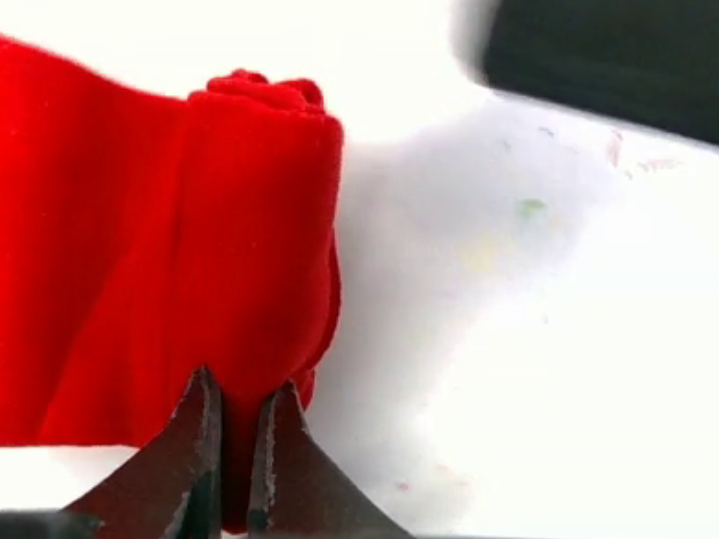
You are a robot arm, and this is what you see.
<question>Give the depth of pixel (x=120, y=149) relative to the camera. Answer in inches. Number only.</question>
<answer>5.9</answer>
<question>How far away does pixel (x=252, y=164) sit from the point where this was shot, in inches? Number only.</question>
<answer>4.9</answer>
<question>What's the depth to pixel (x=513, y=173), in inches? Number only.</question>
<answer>7.6</answer>
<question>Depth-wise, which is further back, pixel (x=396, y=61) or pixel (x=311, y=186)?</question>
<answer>pixel (x=396, y=61)</answer>
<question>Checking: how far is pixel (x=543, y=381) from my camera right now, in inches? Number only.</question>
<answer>7.8</answer>
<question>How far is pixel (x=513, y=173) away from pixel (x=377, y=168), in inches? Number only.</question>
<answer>1.5</answer>
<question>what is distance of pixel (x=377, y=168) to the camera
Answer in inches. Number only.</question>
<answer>7.1</answer>
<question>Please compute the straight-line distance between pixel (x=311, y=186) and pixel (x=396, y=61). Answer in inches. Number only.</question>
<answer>2.6</answer>
